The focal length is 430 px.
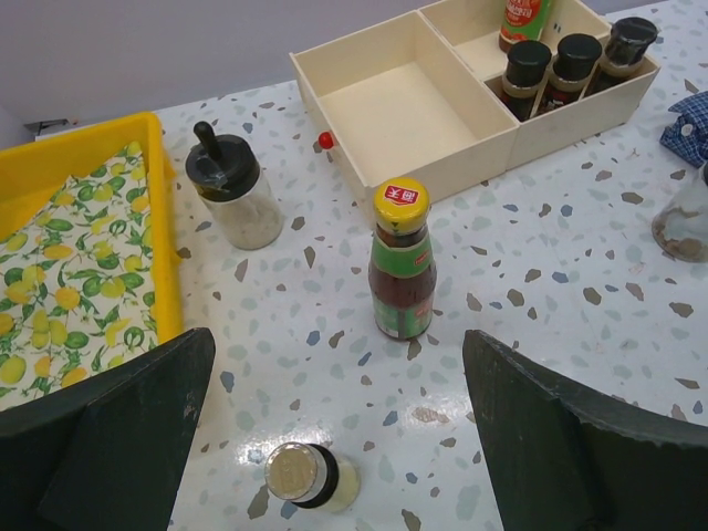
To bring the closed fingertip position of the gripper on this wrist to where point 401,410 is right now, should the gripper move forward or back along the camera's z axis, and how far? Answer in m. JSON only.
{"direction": "forward", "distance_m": 0.227}

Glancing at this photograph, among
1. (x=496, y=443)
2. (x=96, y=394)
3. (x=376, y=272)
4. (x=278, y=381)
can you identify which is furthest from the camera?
(x=278, y=381)

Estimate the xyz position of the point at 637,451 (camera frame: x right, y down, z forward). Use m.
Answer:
(0.038, 0.025, 0.058)

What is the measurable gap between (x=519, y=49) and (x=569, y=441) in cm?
43.6

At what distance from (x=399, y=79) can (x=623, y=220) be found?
1.058 feet

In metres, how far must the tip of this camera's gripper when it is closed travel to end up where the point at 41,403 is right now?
0.085

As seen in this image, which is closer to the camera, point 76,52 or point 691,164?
point 691,164

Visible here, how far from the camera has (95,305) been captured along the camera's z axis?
1.336ft

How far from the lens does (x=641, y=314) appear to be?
1.294 ft

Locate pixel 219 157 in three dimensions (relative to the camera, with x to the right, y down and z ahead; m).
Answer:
(-0.125, -0.099, 0.381)

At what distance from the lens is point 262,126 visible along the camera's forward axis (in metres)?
0.557

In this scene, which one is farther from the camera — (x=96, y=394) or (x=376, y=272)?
(x=376, y=272)

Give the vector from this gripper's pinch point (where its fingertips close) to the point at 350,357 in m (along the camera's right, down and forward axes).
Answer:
(-0.002, 0.058, 0.254)

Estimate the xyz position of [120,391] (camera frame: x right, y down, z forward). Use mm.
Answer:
(-51, 26, 90)

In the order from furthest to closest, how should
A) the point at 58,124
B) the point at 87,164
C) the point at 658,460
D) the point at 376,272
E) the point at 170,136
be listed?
1. the point at 58,124
2. the point at 170,136
3. the point at 87,164
4. the point at 376,272
5. the point at 658,460

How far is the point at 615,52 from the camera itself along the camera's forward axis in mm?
426

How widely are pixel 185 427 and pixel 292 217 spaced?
0.376 meters

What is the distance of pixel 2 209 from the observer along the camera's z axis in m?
0.527

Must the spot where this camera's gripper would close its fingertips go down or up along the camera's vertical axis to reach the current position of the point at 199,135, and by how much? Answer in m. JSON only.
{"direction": "up", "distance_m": 0.135}

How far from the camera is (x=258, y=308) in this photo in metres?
0.436

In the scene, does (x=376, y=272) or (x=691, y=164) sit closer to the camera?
(x=376, y=272)

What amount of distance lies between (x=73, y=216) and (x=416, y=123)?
0.402m

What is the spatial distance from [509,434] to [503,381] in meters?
0.013

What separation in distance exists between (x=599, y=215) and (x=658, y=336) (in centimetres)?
13.5

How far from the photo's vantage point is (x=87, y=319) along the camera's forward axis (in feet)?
1.334

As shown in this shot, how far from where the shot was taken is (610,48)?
42.9 cm

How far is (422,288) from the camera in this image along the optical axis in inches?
12.36
